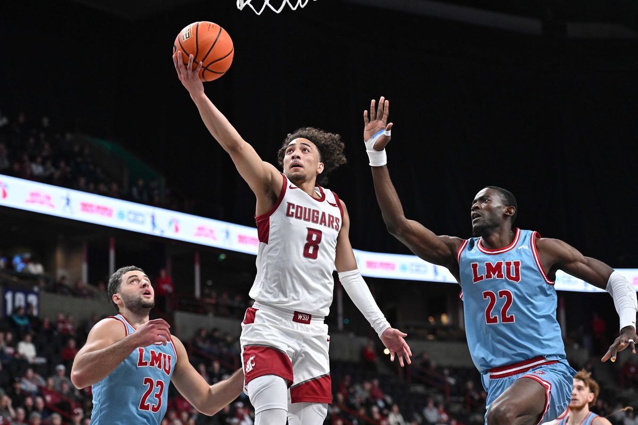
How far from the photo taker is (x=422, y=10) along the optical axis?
32.1 meters

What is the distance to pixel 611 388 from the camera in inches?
1127

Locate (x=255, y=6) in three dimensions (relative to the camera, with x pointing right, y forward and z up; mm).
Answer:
(-2008, 26016, 6584)

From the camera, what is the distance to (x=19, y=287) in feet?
70.2

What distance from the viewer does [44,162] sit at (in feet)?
80.5

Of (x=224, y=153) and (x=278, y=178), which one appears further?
(x=224, y=153)

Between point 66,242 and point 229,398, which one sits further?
point 66,242

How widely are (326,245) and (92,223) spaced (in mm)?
19341

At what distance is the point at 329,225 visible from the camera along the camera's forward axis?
536 centimetres

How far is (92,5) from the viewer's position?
30656mm

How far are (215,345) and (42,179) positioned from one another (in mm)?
6590

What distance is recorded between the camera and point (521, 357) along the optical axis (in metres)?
5.79

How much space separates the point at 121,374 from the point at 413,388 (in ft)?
68.2

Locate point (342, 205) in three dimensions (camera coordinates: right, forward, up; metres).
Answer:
(0.16, 5.62, 0.05)

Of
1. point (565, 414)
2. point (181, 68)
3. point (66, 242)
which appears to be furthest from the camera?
point (66, 242)

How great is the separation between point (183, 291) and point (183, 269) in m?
0.95

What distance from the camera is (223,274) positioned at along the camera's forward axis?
32469mm

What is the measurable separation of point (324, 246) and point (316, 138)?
2.62 feet

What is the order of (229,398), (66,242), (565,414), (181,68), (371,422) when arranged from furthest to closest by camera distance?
(66,242)
(371,422)
(565,414)
(229,398)
(181,68)

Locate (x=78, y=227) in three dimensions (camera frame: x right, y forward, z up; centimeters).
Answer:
(-742, 2522, -47)

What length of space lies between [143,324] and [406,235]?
7.00ft

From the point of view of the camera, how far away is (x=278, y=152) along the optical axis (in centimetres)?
609

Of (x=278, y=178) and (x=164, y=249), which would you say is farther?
(x=164, y=249)
